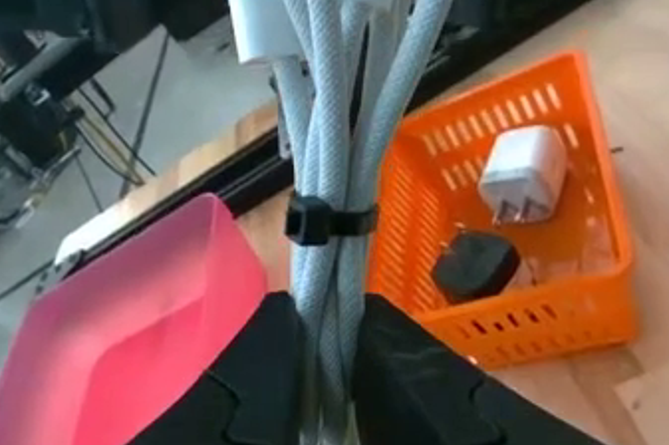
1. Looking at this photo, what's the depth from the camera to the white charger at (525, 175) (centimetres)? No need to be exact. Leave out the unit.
31
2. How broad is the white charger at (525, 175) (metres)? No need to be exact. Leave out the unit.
0.04
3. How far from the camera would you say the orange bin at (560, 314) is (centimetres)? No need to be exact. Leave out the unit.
25
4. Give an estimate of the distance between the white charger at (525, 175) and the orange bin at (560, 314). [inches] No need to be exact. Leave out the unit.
3
